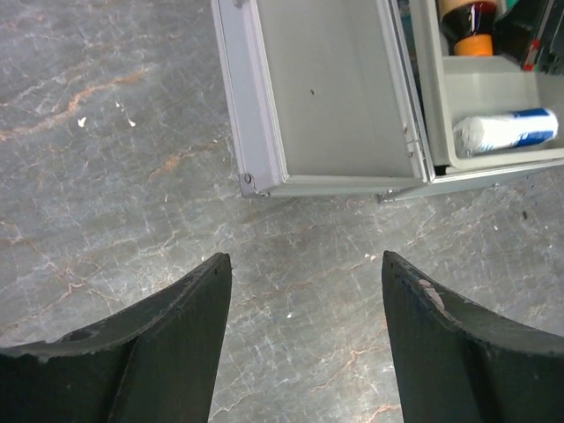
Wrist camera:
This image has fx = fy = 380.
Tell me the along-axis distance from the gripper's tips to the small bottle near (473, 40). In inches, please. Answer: 8.6
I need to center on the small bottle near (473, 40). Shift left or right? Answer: right
